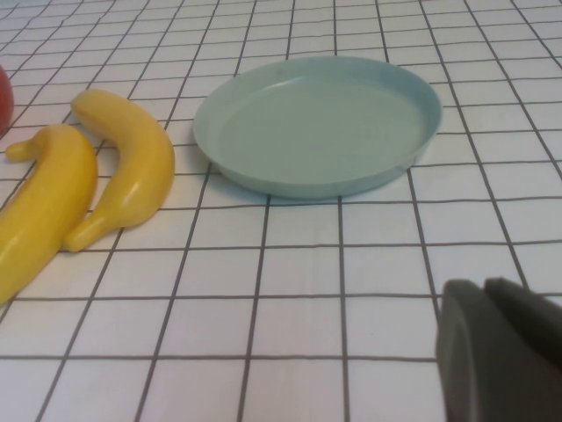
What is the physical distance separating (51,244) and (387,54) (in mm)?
402

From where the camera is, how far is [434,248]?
340 millimetres

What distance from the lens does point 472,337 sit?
3.59 inches

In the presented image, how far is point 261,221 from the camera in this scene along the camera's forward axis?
37.8 cm

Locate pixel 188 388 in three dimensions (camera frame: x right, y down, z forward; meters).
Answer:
(-0.047, 0.086, 0.278)

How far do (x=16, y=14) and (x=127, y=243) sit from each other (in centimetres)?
64.3

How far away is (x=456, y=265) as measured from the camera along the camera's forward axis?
0.33 metres

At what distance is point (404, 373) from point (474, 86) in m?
0.33

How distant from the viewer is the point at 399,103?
47.7cm

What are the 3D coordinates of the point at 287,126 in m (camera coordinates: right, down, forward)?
(0.007, -0.085, 0.471)

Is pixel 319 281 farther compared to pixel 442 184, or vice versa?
pixel 442 184

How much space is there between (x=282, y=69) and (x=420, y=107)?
146 mm

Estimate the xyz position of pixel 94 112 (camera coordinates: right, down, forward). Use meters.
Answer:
(-0.163, -0.097, 0.472)

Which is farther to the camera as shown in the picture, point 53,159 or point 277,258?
point 53,159

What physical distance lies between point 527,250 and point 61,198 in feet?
1.00

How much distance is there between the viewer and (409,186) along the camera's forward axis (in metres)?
0.39

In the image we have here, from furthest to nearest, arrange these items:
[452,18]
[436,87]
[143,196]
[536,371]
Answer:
[452,18]
[436,87]
[143,196]
[536,371]

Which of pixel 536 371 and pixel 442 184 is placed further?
pixel 442 184

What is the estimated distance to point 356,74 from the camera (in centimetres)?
51.9

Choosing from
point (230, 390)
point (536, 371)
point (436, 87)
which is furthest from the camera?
point (436, 87)

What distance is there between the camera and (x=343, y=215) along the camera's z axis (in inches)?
14.72

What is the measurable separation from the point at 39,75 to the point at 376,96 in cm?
40.2

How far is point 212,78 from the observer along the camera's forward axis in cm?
57.9
